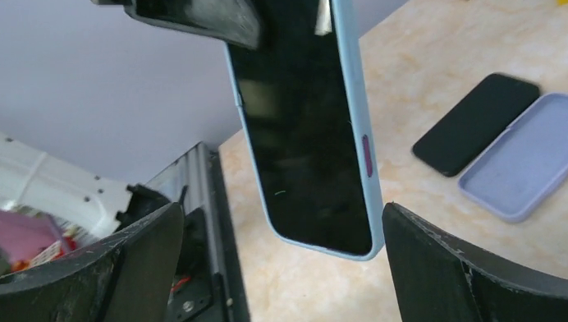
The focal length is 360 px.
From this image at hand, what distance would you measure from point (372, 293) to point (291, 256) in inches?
4.90

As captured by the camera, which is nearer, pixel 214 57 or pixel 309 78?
pixel 309 78

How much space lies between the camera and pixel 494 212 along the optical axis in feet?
1.100

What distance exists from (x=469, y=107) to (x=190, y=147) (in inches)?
22.79

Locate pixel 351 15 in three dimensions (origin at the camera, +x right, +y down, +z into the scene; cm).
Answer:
(2.8, -6.0, 14.4)

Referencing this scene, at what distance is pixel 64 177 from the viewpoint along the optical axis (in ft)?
1.420

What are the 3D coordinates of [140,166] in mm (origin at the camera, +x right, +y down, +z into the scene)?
(-319, 12, 799)

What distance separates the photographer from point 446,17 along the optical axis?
569 millimetres

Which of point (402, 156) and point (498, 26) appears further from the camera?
point (498, 26)

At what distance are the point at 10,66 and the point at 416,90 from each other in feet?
2.229

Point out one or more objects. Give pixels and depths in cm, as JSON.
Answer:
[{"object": "phone", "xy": [298, 126], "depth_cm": 17.1}, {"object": "black handset", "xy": [477, 122], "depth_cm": 40.7}, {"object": "empty lavender case", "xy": [540, 155], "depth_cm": 34.6}]

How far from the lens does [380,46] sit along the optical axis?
627mm

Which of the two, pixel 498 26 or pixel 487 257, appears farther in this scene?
pixel 498 26

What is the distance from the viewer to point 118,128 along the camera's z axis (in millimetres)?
736

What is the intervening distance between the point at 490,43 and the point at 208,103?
20.58 inches

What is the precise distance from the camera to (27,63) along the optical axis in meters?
0.626

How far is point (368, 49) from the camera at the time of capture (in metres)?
0.643

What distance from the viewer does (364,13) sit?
2.365 feet
